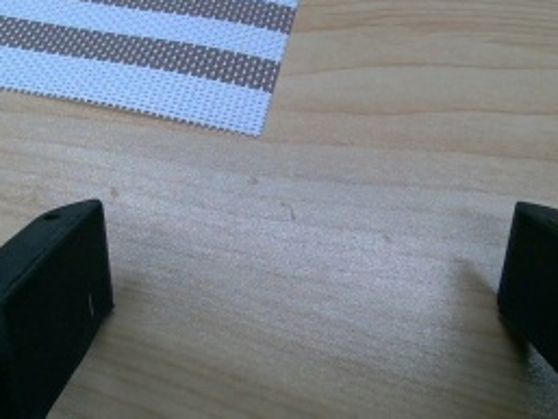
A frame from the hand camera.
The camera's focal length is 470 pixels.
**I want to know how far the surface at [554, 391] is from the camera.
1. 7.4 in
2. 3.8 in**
2

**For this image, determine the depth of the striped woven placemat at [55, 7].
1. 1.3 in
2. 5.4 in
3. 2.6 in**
2

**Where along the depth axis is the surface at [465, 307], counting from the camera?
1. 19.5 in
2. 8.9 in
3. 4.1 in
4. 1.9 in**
3

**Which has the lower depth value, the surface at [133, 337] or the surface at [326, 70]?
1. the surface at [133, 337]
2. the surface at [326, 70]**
1

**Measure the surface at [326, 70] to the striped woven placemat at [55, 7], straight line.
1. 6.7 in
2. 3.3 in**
2

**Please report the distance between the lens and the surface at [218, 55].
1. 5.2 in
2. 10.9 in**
1

